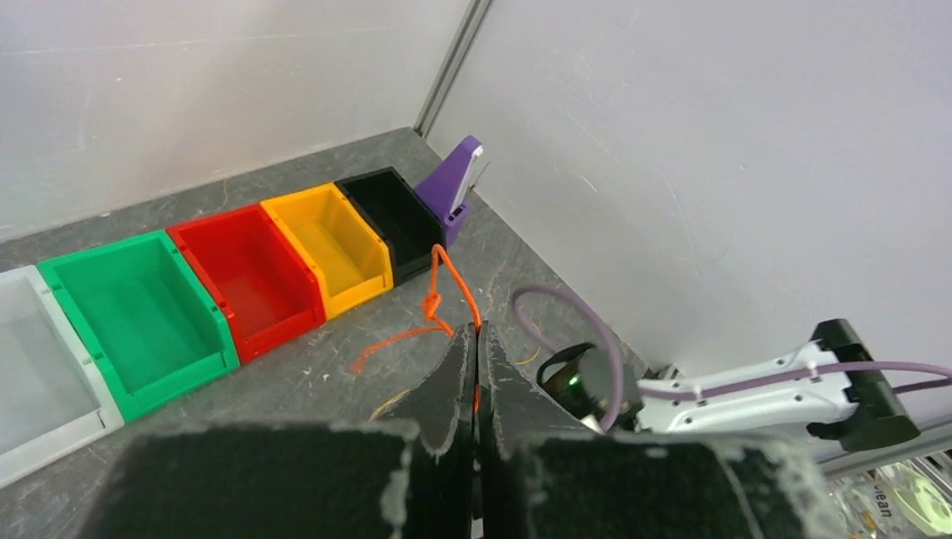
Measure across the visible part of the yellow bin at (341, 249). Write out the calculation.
True size ≈ 18.5 cm
Edges: (304, 190), (367, 300)
Size in the image = sqrt((367 - 304)^2 + (300 - 190)^2) = 127 px
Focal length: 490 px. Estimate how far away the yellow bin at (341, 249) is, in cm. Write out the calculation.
Distance from the camera = focal length * true size / size in the image = 490 * 18.5 / 127 = 71.4 cm
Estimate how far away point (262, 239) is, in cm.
66.0
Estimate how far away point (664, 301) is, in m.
0.926
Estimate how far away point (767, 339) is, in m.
0.840
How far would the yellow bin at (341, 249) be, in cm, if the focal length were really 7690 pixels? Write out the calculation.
Distance from the camera = focal length * true size / size in the image = 7690 * 18.5 / 127 = 1120.2 cm
